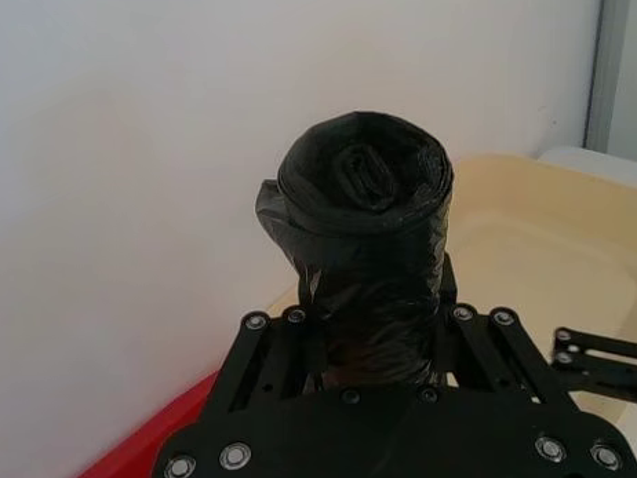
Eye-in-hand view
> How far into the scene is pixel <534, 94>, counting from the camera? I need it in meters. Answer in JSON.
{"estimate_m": 0.653}
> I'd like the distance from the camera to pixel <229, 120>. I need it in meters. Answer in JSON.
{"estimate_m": 0.355}
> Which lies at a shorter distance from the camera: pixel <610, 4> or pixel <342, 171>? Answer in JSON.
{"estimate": "pixel <342, 171>"}
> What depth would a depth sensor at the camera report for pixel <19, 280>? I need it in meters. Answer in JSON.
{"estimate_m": 0.297}
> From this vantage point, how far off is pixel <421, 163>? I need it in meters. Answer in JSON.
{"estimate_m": 0.127}
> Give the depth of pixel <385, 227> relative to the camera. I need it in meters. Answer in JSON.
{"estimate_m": 0.119}
